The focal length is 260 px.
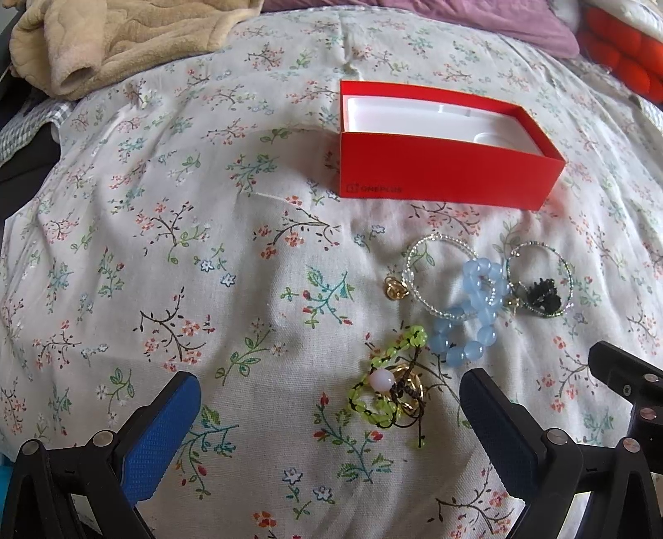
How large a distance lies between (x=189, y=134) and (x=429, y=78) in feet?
1.022

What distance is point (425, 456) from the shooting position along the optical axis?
0.133 m

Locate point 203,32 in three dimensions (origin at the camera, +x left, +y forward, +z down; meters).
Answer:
(0.211, 0.344, -0.404)

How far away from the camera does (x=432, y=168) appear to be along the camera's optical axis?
7.67 inches

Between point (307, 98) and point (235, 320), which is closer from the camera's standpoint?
point (235, 320)

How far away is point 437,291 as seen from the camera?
0.182 m

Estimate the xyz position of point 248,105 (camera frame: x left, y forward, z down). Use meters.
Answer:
(0.093, 0.291, -0.193)

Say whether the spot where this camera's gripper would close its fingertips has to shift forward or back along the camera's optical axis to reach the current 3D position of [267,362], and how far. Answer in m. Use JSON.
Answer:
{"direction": "forward", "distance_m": 0.026}

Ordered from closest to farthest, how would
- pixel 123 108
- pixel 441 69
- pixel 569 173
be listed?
pixel 569 173 → pixel 441 69 → pixel 123 108

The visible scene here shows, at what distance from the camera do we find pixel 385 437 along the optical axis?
139 millimetres

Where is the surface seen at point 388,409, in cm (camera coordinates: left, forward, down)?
(-2.9, 14.4, 6.7)

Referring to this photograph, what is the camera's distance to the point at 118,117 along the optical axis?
1.165ft

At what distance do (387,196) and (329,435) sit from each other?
168 mm

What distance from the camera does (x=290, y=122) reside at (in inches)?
10.49

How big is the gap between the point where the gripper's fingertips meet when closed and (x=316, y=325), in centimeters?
4.0

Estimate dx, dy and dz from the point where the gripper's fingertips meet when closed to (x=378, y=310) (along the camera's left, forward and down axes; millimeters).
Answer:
(-28, 49, -16)

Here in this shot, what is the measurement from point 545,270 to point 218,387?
23.6cm

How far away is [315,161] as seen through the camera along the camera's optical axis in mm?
237

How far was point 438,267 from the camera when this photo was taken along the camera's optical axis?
0.623 ft

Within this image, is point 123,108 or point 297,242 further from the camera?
point 123,108

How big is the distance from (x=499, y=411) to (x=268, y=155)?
0.240 meters

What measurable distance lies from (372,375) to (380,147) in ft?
0.455

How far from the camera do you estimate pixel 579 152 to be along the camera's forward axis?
26.8 cm

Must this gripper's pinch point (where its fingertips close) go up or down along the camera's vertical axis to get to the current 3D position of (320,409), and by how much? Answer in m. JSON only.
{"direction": "down", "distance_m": 0.032}

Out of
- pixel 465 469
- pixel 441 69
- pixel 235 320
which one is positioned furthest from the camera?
pixel 441 69

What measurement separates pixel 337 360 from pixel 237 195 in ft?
0.470

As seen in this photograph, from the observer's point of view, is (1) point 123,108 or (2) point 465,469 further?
(1) point 123,108
